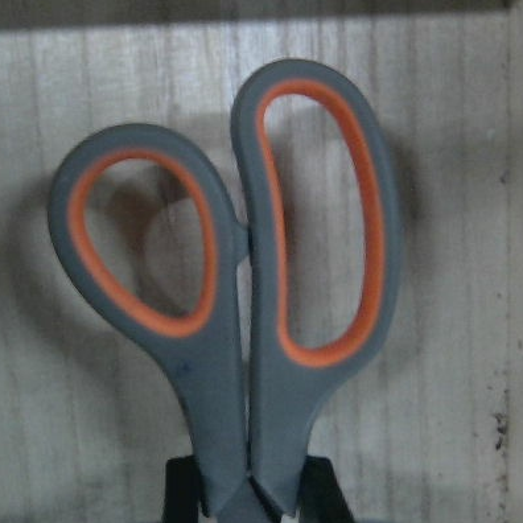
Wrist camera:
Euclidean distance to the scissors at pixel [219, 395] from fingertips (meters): 0.038
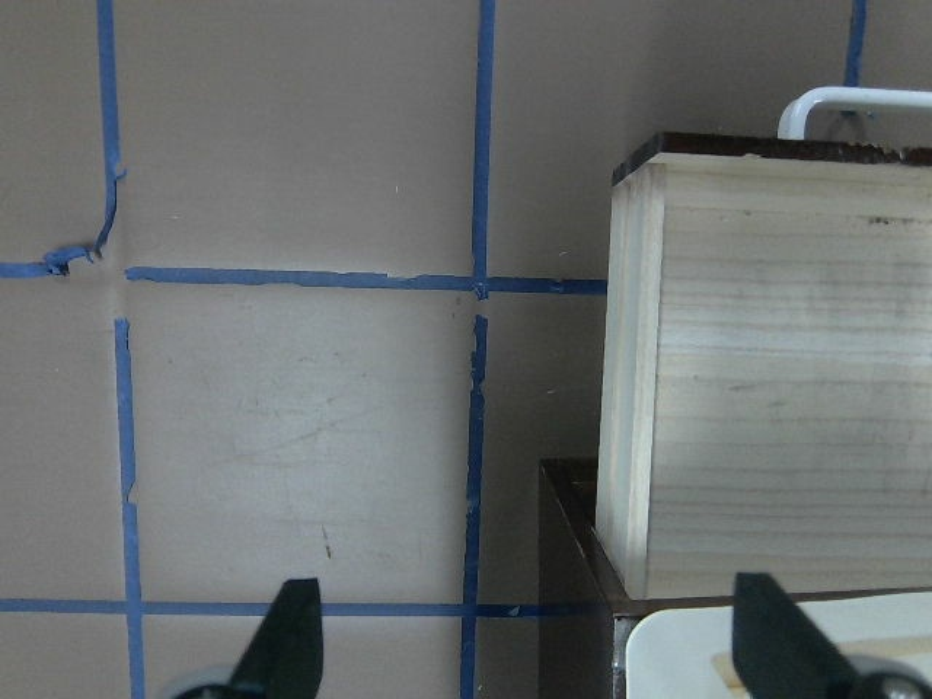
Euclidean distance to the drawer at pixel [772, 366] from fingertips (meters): 0.251
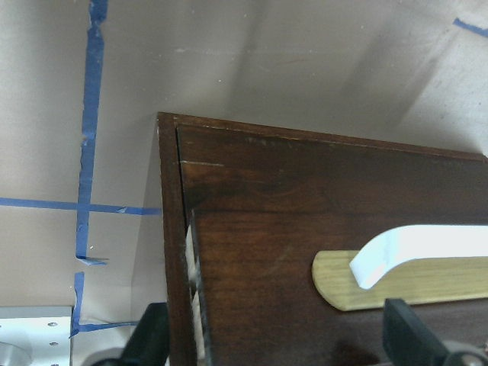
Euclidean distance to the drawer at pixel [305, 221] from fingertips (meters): 0.062
